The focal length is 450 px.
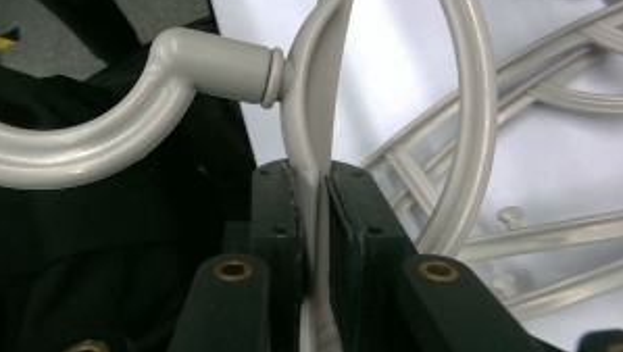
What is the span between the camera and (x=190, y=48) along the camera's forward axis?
90 mm

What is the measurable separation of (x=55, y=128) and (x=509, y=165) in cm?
27.1

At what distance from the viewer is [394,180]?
23.4cm

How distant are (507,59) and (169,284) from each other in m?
0.215

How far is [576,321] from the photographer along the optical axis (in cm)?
20.7

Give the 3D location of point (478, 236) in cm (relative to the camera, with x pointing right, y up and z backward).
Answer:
(7.8, -2.8, -22.2)

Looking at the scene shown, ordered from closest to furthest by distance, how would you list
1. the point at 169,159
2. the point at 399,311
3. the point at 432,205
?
the point at 399,311, the point at 432,205, the point at 169,159

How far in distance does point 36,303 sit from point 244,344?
0.756 feet

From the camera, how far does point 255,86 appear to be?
0.094 m

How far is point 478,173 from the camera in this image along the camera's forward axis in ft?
0.332

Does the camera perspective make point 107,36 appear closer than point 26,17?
Yes

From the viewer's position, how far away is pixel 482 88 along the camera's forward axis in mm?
101

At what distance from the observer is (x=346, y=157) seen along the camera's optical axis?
9.64 inches

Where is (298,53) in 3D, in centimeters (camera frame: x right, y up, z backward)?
(-0.3, 2.6, -9.6)

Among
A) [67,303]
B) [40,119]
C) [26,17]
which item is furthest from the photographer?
[26,17]

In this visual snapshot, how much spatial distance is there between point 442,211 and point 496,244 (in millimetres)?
106

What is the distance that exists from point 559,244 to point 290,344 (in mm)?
156

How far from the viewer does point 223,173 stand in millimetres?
366

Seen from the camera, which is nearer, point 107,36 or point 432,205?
point 432,205

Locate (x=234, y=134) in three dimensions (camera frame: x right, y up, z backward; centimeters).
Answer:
(-6.3, 3.4, -36.6)

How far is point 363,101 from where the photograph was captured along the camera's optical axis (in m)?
0.249

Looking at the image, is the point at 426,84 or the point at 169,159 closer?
the point at 426,84

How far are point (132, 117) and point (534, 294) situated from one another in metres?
0.184
